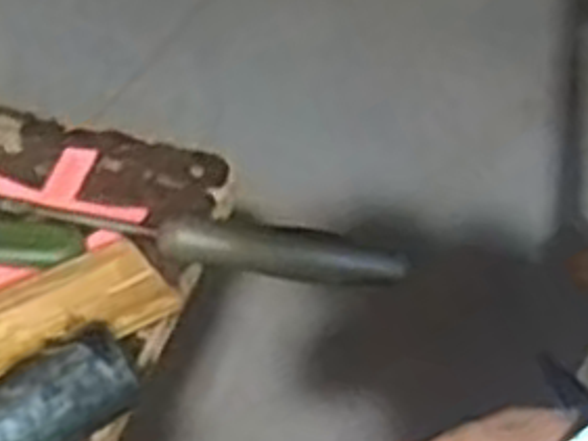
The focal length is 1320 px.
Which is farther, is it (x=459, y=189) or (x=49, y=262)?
(x=459, y=189)

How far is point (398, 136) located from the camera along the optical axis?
160.1cm

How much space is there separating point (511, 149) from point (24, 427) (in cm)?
115.3

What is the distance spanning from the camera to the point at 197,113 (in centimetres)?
157.1

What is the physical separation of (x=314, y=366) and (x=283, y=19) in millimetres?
578

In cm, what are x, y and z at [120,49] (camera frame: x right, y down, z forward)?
(-20.9, -20.8, 161.5)

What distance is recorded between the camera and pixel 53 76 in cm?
159.8

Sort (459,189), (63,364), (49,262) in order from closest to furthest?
(63,364) → (49,262) → (459,189)

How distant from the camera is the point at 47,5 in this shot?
66.83 inches

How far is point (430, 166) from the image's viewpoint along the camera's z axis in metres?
1.570

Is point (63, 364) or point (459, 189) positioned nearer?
point (63, 364)

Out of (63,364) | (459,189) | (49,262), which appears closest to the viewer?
(63,364)

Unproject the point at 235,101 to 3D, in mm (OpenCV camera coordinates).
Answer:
(-70, -144, 1596)

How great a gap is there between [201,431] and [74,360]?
794mm

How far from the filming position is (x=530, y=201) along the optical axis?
1.489 meters

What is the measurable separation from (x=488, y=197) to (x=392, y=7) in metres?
0.447

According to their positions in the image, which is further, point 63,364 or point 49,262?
point 49,262

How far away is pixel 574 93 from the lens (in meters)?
1.640

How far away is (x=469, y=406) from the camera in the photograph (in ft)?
4.086

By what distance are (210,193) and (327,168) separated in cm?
95.5

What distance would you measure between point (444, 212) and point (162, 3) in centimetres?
46.4

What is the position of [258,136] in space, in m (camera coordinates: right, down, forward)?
(-0.042, -0.100, 1.576)

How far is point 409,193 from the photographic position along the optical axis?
1.540m
